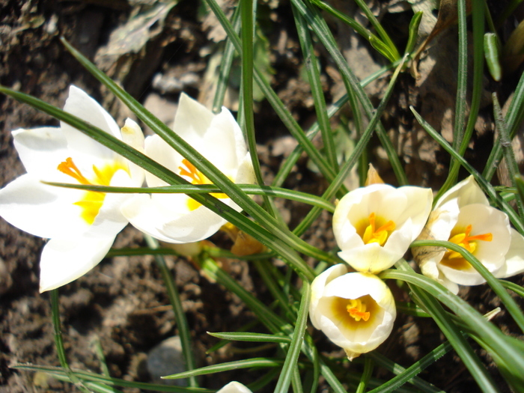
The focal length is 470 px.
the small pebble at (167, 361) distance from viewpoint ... 194 mm
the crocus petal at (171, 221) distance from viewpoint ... 130 mm
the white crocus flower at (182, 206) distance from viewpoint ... 150 mm
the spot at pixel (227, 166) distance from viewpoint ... 157 mm
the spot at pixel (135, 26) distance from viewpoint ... 210 mm
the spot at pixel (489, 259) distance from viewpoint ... 138 mm
